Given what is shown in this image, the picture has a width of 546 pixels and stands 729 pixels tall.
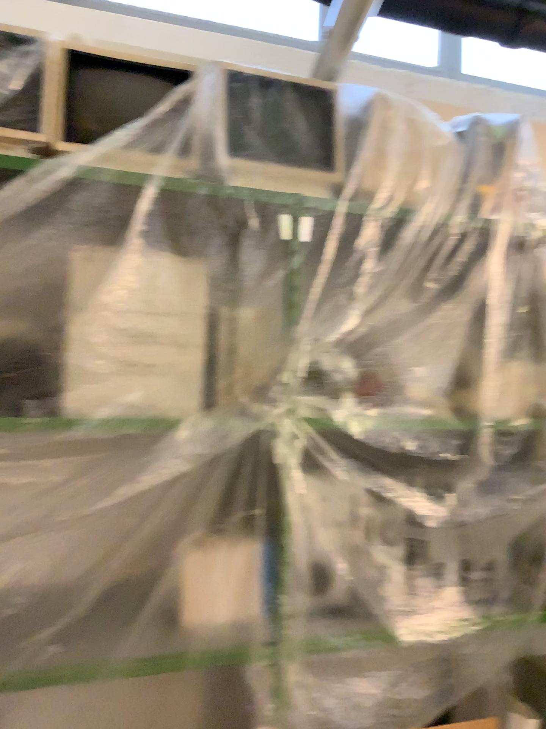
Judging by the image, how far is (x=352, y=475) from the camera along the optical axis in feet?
5.93

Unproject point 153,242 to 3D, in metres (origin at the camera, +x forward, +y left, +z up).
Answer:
(1.64, 0.32, 0.31)

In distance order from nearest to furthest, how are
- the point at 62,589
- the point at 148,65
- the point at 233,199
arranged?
the point at 62,589, the point at 233,199, the point at 148,65

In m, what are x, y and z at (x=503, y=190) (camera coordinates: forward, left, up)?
(1.97, -0.75, 0.54)

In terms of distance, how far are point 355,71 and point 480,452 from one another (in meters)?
1.84

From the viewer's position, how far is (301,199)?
179cm

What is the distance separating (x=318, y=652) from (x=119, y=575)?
2.08 feet

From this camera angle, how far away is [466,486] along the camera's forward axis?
184 cm

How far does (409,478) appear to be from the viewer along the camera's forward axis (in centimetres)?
181

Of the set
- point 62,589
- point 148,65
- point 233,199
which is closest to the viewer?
point 62,589

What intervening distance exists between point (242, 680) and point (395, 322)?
43.9 inches

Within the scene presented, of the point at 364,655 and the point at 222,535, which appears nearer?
the point at 364,655

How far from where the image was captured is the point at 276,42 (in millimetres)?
2471

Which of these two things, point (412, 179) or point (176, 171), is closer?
point (176, 171)

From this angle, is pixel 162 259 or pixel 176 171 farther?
pixel 176 171

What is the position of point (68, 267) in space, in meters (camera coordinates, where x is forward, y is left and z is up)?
(1.61, 0.54, 0.24)

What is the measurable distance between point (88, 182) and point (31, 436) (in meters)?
0.70

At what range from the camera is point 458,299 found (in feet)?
6.24

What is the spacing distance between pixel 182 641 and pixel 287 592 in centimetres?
34

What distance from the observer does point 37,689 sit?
1.52m

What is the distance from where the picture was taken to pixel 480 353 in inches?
78.5

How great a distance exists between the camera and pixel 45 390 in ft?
5.25

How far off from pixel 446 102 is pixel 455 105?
0.16ft
